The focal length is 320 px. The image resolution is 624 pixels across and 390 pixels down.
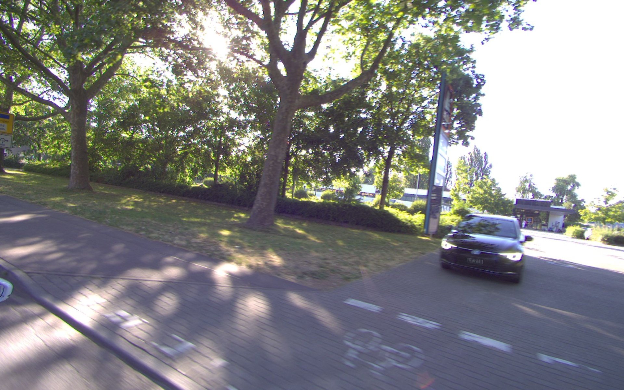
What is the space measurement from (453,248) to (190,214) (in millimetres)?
11714

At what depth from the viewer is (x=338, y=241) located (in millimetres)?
10467

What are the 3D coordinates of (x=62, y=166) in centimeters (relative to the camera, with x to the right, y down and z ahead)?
(-2760, -391, 3535)

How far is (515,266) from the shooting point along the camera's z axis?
6.89 meters

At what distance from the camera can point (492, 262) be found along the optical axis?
23.1 ft

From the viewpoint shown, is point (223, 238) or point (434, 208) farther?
point (434, 208)

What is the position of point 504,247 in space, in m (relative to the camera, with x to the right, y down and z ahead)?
(4.20, 0.93, 7.05)

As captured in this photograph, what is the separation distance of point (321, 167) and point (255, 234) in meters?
12.7

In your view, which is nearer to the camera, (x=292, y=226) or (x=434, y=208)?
(x=292, y=226)

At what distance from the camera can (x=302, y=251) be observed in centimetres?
773

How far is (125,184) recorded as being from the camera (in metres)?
28.2

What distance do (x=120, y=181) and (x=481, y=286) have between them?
99.8 feet

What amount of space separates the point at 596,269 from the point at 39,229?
1644 cm

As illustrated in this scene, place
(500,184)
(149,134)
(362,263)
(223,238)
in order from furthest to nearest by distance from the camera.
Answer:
(500,184) > (149,134) > (223,238) > (362,263)

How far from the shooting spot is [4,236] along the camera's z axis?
19.9 ft

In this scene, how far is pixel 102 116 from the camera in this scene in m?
30.7

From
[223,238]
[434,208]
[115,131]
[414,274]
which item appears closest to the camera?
[414,274]

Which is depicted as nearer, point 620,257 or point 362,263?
point 362,263

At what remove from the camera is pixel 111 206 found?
13.5 metres

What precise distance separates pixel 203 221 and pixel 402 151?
1176 cm

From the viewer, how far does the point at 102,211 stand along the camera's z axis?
1079 cm

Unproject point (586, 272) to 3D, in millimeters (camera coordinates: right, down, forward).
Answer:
(8530, 2079, 10033)

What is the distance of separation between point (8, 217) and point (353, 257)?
8.82 metres
